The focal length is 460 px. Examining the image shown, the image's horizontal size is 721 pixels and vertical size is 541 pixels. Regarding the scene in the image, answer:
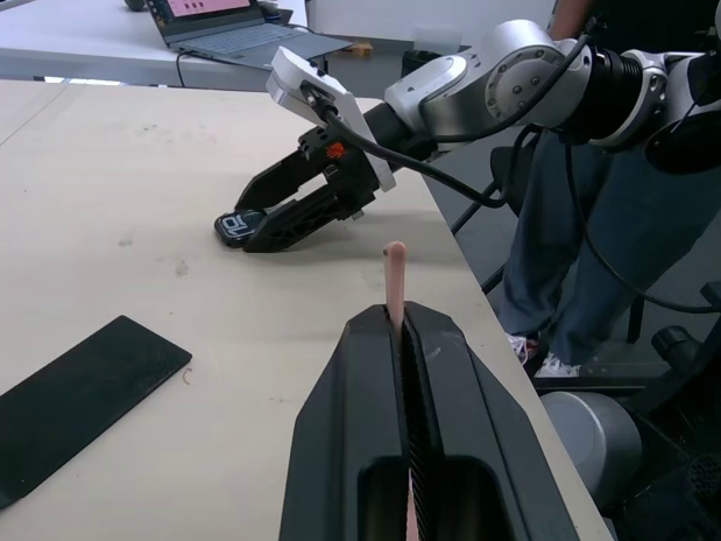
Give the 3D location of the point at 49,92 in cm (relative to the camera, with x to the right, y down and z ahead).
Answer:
(-37.5, -21.4, 54.6)

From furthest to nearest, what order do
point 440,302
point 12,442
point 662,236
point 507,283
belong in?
point 507,283, point 662,236, point 440,302, point 12,442

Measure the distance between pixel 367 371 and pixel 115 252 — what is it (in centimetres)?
29.8

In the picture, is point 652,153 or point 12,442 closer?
point 12,442

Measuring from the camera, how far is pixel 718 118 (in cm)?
28.8

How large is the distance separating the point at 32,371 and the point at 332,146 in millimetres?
212

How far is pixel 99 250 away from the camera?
314mm

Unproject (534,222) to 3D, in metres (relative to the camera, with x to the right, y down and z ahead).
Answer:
(0.350, -0.097, 0.929)

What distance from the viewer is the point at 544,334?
1040 millimetres

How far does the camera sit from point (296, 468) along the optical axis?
6.2cm

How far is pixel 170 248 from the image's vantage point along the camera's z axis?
0.322 m

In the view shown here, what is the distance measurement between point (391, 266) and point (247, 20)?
1.060 metres

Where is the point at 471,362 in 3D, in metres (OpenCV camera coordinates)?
(0.017, 0.015, 0.073)

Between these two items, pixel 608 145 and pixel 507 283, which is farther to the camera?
pixel 507 283

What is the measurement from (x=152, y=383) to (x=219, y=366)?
1.36 inches

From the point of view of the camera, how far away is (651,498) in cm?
34.0

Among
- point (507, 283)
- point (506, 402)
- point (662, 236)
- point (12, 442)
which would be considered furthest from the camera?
point (507, 283)

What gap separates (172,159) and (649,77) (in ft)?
1.292

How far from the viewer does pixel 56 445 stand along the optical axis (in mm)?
196

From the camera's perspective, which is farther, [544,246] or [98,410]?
[544,246]

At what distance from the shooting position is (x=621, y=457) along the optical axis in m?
0.351

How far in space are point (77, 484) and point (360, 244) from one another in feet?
0.746

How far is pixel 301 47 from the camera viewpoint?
0.899 metres
